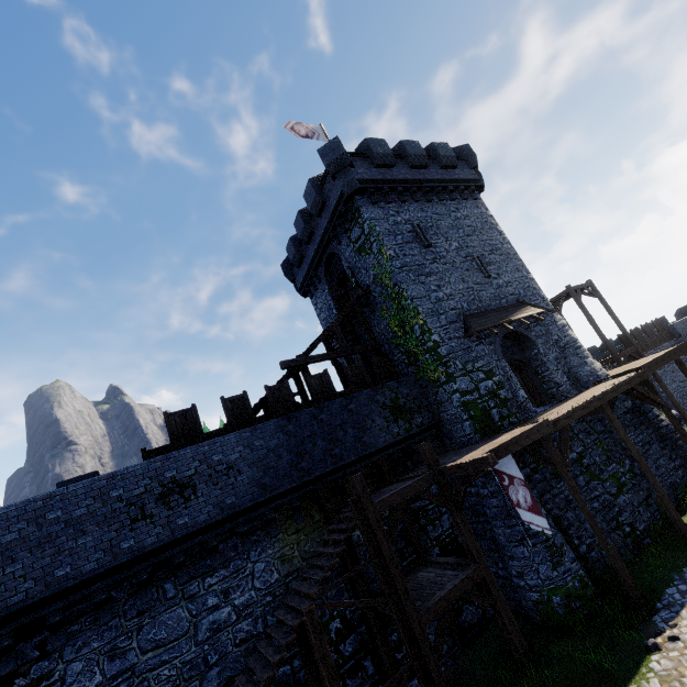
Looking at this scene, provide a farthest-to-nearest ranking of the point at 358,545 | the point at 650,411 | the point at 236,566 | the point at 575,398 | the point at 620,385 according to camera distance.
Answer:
the point at 650,411, the point at 575,398, the point at 620,385, the point at 358,545, the point at 236,566

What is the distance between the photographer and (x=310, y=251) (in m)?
23.9

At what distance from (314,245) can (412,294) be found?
8.88 metres

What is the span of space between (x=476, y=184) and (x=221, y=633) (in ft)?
85.2

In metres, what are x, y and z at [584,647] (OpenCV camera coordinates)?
(7.11, 8.98, 10.36)

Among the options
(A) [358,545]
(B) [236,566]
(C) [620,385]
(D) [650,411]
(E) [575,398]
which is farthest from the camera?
(D) [650,411]

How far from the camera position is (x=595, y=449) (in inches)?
637

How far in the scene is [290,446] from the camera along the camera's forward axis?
13.4m

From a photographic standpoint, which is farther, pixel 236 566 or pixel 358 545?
pixel 358 545

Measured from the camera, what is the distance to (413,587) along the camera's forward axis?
11.8m

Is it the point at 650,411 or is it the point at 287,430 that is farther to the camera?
the point at 650,411

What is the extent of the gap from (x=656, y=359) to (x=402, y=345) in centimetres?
1211

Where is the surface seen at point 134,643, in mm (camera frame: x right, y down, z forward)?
(-5767, 8282, 9637)

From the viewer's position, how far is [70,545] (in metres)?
9.62

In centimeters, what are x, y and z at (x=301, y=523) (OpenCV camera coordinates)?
(-153, 660, 1285)

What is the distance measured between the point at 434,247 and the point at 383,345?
6.06m

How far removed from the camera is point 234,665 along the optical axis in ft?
33.8

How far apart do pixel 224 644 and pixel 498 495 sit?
1046cm

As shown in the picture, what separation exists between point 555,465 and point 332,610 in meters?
9.18

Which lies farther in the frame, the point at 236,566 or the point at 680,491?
the point at 680,491

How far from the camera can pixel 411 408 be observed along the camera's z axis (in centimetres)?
1674

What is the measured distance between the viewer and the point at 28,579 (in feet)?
29.5

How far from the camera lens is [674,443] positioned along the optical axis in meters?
17.3
